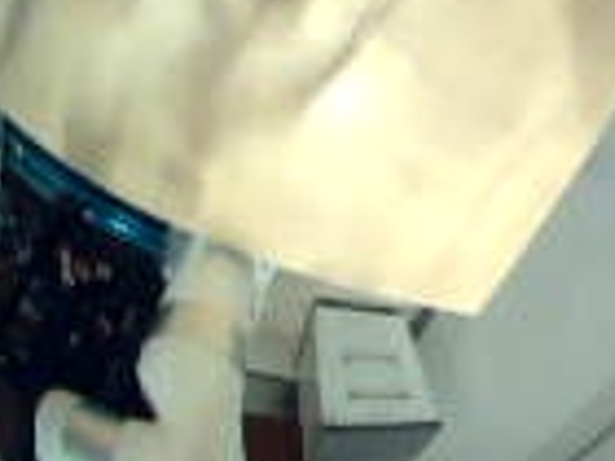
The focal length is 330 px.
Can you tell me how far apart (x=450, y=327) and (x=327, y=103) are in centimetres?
110.2

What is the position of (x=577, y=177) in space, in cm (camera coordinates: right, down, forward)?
(73.1, -12.2, 69.8)

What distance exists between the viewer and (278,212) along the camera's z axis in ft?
1.19

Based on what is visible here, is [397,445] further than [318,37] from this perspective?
Yes

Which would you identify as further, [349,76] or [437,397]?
[437,397]

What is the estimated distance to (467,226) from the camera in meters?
0.36

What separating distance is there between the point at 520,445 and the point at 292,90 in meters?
1.03

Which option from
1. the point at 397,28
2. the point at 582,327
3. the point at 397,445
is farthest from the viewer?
the point at 397,445

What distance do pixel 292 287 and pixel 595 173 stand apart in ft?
3.75

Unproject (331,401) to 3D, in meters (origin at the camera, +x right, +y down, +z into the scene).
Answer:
(0.031, 0.526, 1.041)

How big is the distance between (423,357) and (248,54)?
129.9 cm

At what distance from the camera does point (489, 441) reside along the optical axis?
0.86m

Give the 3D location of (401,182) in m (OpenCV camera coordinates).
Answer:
(0.094, -0.048, 0.334)

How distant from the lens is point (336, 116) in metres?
0.30

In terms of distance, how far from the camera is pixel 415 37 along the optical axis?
0.833 ft

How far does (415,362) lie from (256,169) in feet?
3.52

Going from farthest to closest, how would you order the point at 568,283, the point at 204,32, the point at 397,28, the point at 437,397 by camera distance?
the point at 437,397 → the point at 568,283 → the point at 204,32 → the point at 397,28

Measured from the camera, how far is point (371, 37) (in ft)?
0.85

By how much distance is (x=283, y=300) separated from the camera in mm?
1411

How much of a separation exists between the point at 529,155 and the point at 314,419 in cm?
107.4

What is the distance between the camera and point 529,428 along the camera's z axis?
2.397 feet

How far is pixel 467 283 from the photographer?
1.342 feet

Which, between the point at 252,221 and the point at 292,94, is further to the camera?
the point at 252,221
